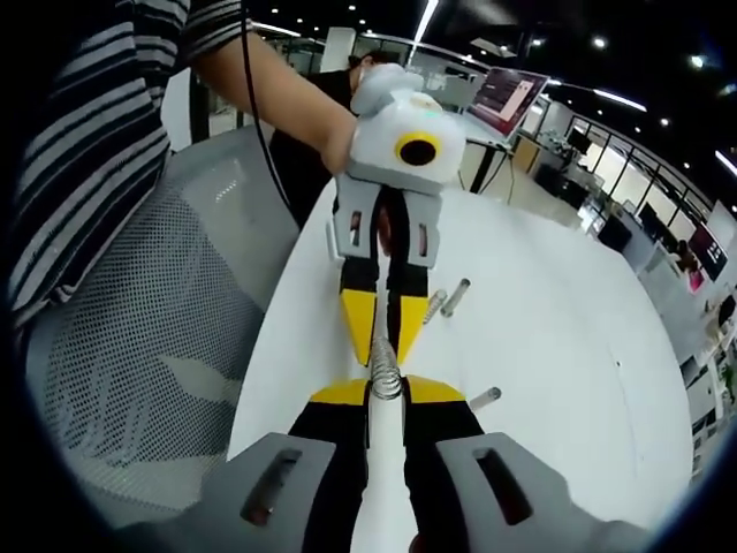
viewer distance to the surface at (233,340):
21.9 centimeters
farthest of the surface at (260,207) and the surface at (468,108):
the surface at (468,108)
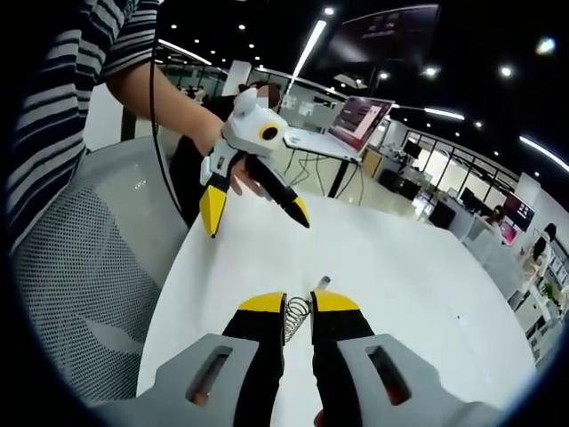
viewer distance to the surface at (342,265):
34.6 centimeters
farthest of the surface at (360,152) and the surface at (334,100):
the surface at (334,100)
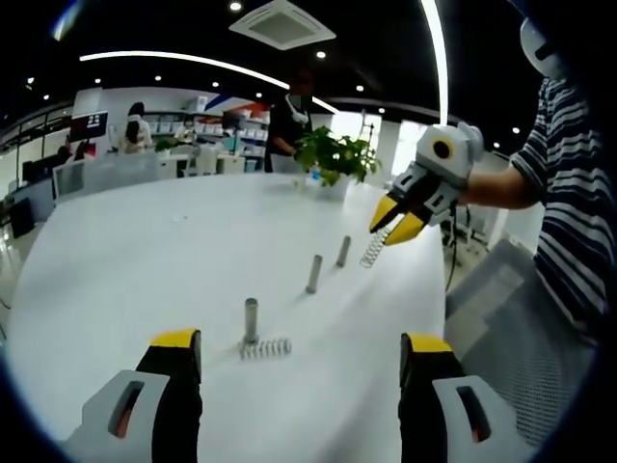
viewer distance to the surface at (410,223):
19.9 centimeters
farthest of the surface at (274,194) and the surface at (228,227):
the surface at (274,194)
